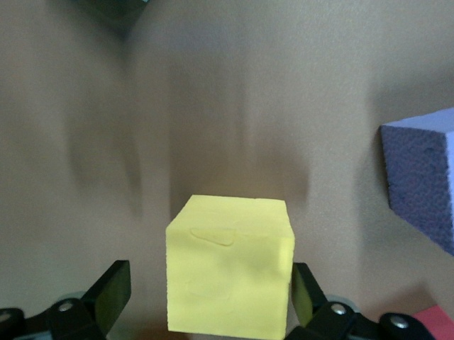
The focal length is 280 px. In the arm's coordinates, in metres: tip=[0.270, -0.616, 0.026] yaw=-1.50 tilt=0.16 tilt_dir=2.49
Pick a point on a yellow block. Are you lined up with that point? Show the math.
Yellow block: at (231, 265)
Where the gripper would land: (211, 276)
Error right in the image: about 0.015 m
Error up in the image: about 0.022 m
Image right, in the arm's axes = (cos(yaw), sin(yaw)) = (cos(-1.50), sin(-1.50)) = (0.071, -0.997)
Image up, in the arm's axes = (-sin(yaw), cos(yaw)) = (0.997, 0.071)
Move = error right * image right + error up * image up = 0.015 * (0.071, -0.997) + 0.022 * (0.997, 0.071) = (0.023, -0.013) m
Target = tip + move = (0.270, -0.616) + (0.023, -0.013) = (0.293, -0.629) m
Distance to move = sqrt(0.023^2 + (-0.013)^2) = 0.026 m
Lined up (within 0.02 m)? 0.026 >= 0.02, so no
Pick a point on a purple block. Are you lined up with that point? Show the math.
Purple block: at (426, 178)
Where the gripper would land: (211, 276)
Error right in the image: about 0.109 m
Error up in the image: about 0.062 m
Image right, in the arm's axes = (cos(yaw), sin(yaw)) = (cos(-1.50), sin(-1.50)) = (0.071, -0.997)
Image up, in the arm's axes = (-sin(yaw), cos(yaw)) = (0.997, 0.071)
Move = error right * image right + error up * image up = 0.109 * (0.071, -0.997) + 0.062 * (0.997, 0.071) = (0.070, -0.104) m
Target = tip + move = (0.270, -0.616) + (0.070, -0.104) = (0.340, -0.720) m
Distance to move = sqrt(0.070^2 + (-0.104)^2) = 0.125 m
Lined up (within 0.02 m)? 0.125 >= 0.02, so no
